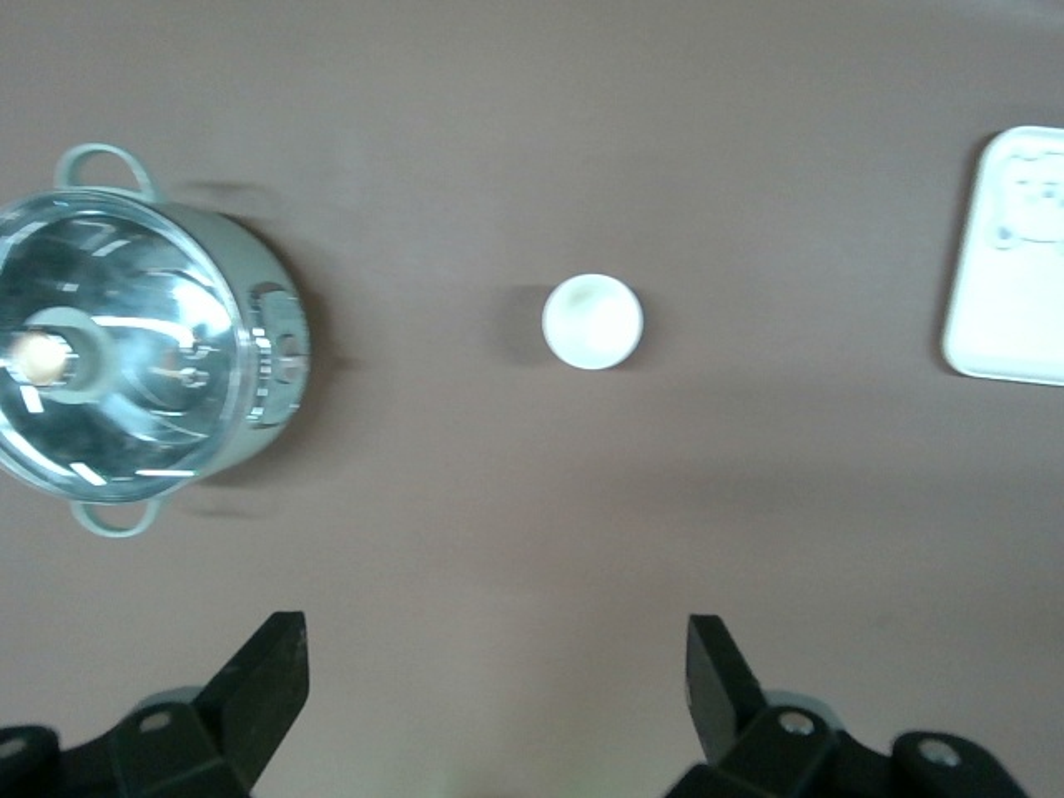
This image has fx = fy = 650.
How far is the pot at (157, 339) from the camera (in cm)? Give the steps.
Actual span ≈ 26.2 cm
Opposite edges: (25, 480), (218, 215)
Apparent span = √((218 − 25)² + (480 − 215)²) = 328 px
Distance from the camera = focal length × actual span ÷ apparent span = 650 × 26.2 ÷ 328 = 51.9 cm
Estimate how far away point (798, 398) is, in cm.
61.3
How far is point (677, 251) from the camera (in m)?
0.595
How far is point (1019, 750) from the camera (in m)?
0.664
